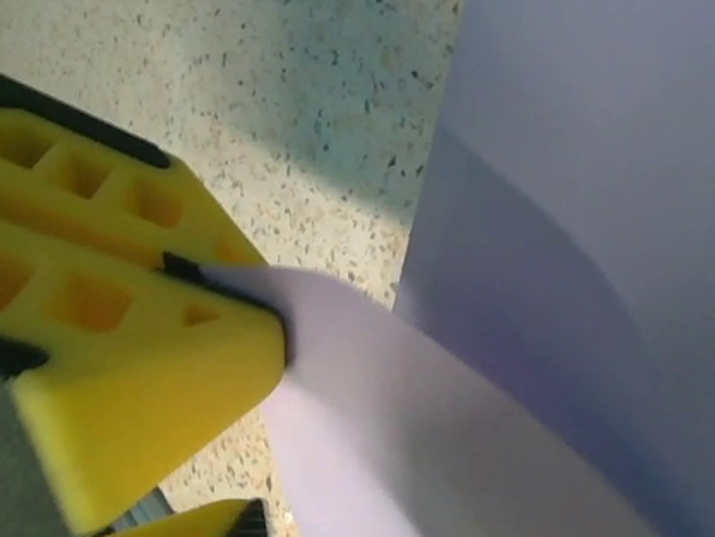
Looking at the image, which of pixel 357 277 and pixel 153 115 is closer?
pixel 357 277

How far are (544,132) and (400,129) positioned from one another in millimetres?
39

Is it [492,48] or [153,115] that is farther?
[153,115]

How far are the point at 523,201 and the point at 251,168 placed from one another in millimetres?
104

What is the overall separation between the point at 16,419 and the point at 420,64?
0.320 feet

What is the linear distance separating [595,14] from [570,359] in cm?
5.7

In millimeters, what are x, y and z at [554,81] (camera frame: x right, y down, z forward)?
(34, -32, 112)

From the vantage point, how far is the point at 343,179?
165 mm

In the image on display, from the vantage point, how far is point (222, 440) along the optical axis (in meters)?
0.242

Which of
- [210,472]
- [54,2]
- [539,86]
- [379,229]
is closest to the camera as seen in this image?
[539,86]

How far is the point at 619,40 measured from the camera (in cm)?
10.1

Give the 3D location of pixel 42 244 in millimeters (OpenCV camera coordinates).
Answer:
(-44, -3, 98)

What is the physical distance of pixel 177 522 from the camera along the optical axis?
0.084 meters

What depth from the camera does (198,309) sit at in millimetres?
101

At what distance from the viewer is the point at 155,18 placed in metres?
0.247

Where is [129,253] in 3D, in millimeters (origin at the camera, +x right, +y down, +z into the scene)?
(-34, -2, 105)

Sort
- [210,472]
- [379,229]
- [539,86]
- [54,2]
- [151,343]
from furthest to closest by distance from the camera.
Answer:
[54,2] > [210,472] > [379,229] > [539,86] > [151,343]

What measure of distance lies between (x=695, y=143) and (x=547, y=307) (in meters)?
0.038

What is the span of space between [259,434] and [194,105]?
0.362ft

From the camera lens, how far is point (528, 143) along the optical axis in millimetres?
118

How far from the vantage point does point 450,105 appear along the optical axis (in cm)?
13.3

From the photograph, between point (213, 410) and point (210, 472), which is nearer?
point (213, 410)

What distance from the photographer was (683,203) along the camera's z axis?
95 mm
